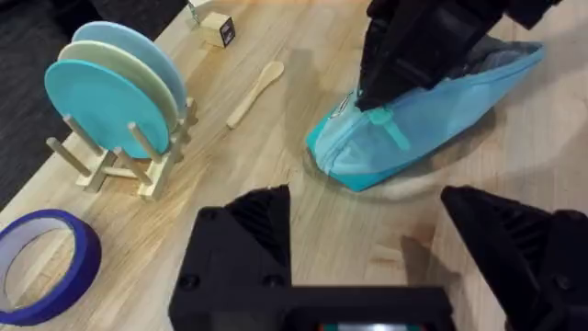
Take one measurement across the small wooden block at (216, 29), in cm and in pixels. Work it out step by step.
Physical size ≈ 4.2 cm
Opposite edges: (202, 29), (234, 29)
Size in pixels = 234 - 202 = 32 px
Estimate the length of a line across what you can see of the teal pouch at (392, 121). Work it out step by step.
Physical size ≈ 22.8 cm
Opposite edges: (317, 166), (527, 42)
Size in pixels = √((527 - 317)² + (166 - 42)²) = 244 px
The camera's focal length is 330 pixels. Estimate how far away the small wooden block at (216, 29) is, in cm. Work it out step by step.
Distance from the camera = focal length · physical size / size in pixels = 330 · 4.2 / 32 = 43.3 cm
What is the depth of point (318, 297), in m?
0.10
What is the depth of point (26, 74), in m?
1.80
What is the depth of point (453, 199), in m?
0.18
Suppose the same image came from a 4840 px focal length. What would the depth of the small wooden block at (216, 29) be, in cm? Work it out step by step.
Distance from the camera = focal length · physical size / size in pixels = 4840 · 4.2 / 32 = 635.2 cm
